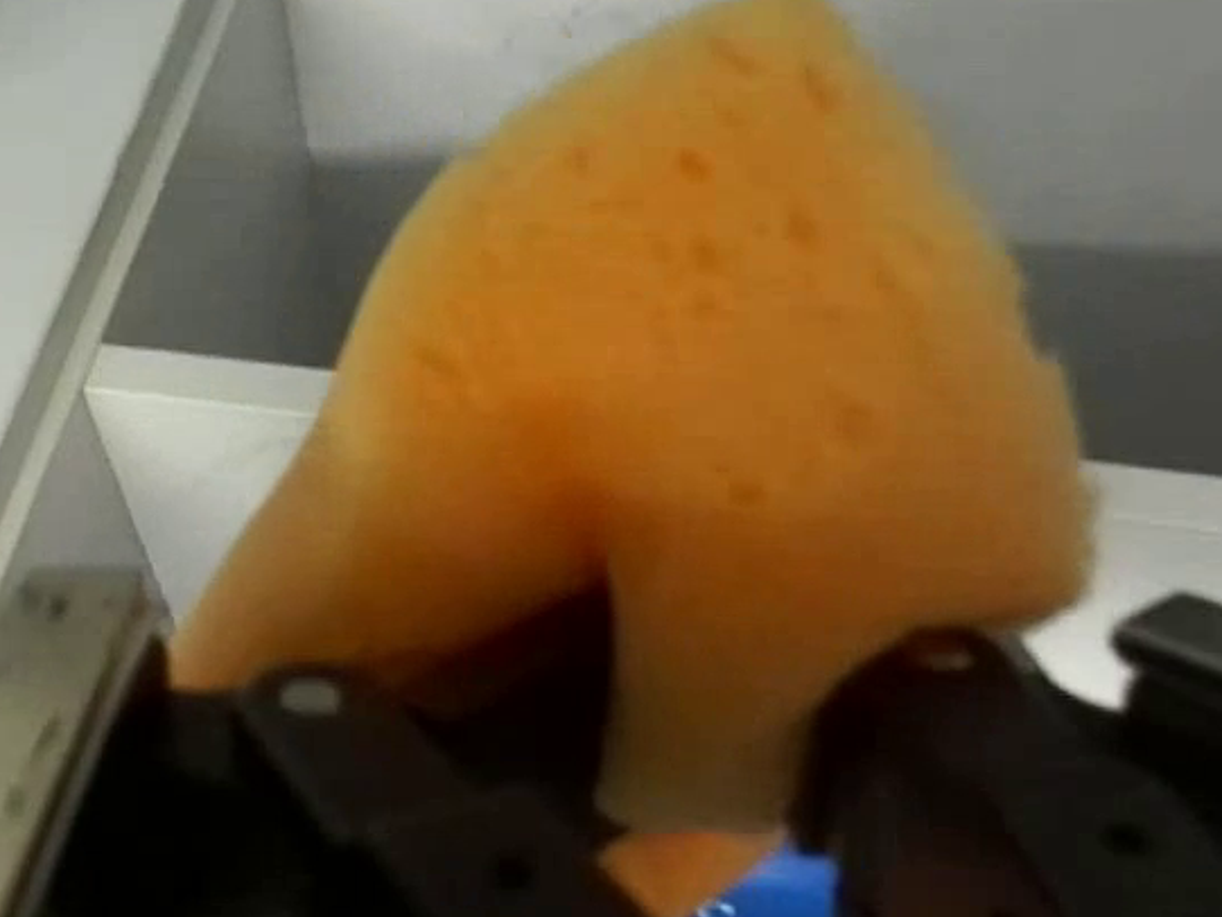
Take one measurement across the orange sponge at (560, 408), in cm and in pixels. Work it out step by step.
Actual size ~ 5.3 cm
Endpoints: (402, 223), (823, 715)
Size in pixels = sqrt((823 - 402)**2 + (715 - 223)**2) = 648 px
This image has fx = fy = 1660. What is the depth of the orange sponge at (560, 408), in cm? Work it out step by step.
Distance from the camera = focal length * actual size / size in pixels = 1660 * 5.3 / 648 = 13.6 cm
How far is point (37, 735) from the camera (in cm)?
11.3
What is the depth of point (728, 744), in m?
0.118
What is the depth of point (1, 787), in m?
0.108
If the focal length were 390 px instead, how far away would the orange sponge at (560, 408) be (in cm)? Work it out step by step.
Distance from the camera = focal length * actual size / size in pixels = 390 * 5.3 / 648 = 3.2 cm
